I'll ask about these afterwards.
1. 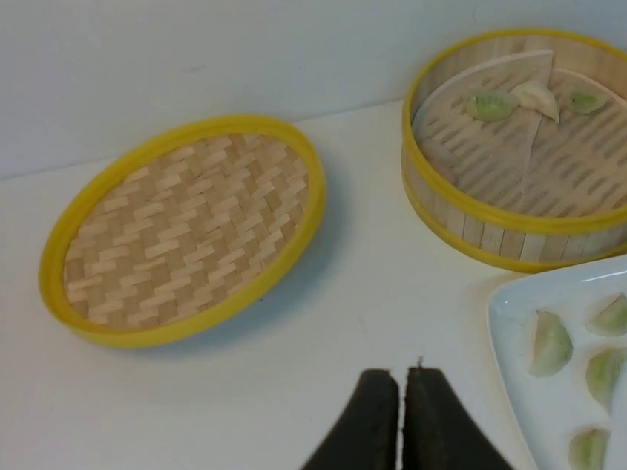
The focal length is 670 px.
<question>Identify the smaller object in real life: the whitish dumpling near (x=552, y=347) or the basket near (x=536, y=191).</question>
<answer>the whitish dumpling</answer>
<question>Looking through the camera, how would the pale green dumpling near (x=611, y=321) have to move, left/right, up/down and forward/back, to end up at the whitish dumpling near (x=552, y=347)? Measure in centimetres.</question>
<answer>left: 5.3 cm; down: 1.9 cm; back: 1.7 cm</answer>
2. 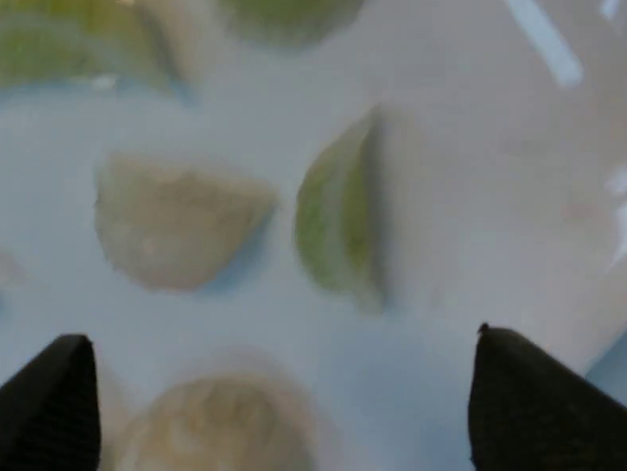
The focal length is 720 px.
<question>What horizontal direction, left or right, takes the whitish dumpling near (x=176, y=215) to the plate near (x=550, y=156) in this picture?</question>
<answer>right</answer>
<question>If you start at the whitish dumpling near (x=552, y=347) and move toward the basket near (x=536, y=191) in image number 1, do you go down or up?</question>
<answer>up</answer>
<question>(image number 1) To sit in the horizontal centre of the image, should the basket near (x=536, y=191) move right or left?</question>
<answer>left</answer>
